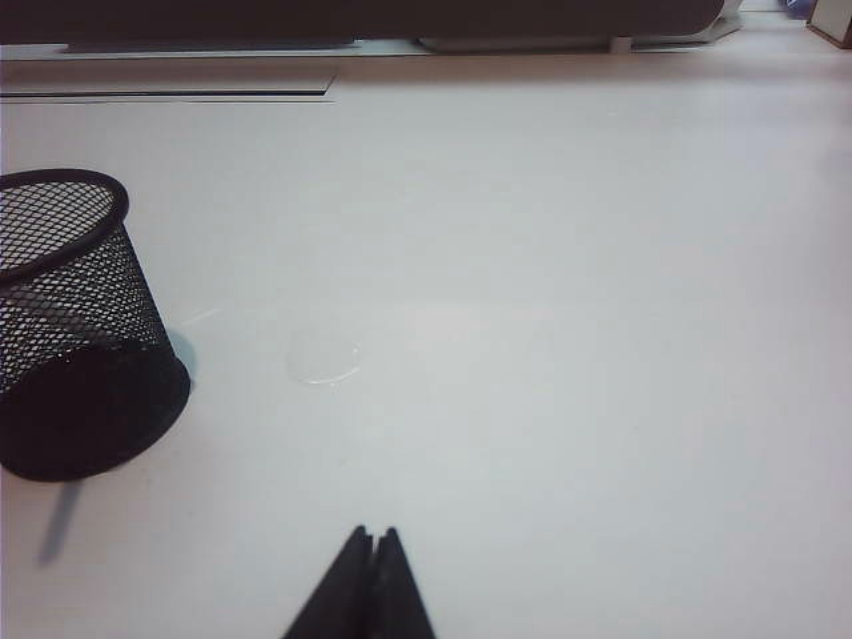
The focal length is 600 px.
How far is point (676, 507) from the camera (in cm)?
23.4
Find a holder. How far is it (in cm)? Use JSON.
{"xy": [73, 334], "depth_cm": 23.3}
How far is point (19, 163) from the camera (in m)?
0.508
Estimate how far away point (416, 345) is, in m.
0.311
